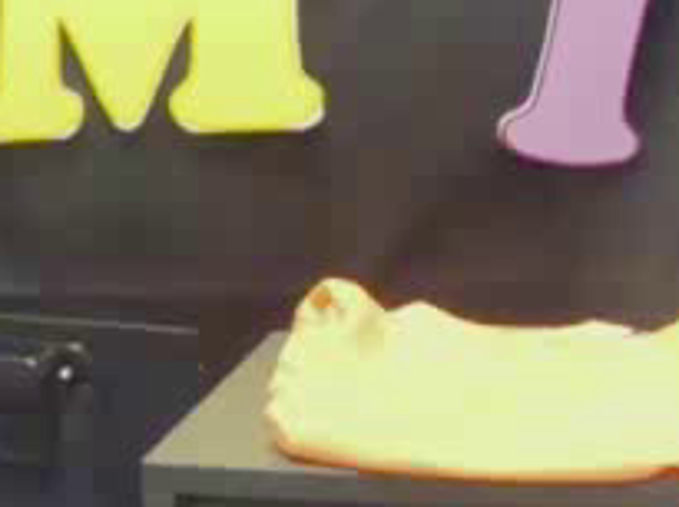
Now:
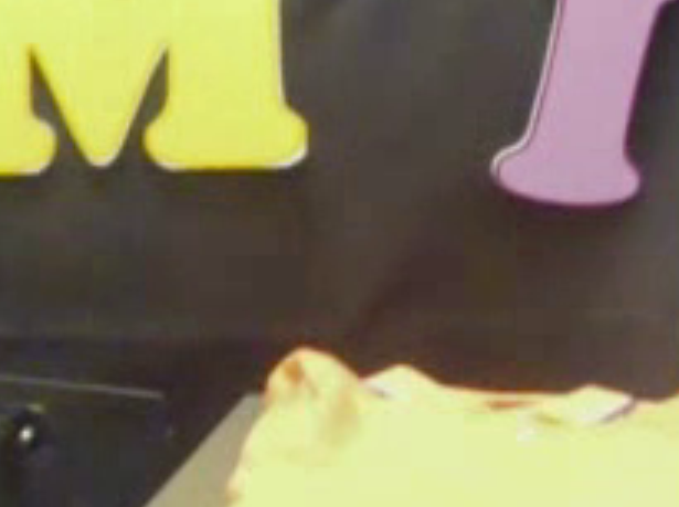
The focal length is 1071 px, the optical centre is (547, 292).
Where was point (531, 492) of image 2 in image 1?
[542, 390]
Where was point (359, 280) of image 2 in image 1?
[375, 236]
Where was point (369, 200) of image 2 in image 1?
[382, 161]
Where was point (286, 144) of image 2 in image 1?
[304, 107]
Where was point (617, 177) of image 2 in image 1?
[618, 137]
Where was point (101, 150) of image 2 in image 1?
[127, 116]
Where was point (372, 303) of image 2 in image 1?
[388, 258]
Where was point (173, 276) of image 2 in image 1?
[197, 236]
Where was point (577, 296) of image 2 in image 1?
[582, 251]
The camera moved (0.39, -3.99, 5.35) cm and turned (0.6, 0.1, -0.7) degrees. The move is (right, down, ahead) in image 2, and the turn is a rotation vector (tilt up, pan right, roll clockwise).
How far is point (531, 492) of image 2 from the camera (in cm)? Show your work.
In image 1: (542, 390)
Lens distortion: too large to triangulate
Depth by eye ≈ 45.8 cm
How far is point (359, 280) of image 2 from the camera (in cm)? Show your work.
In image 1: (375, 236)
Lens distortion: too large to triangulate
Depth by eye ≈ 100.0 cm
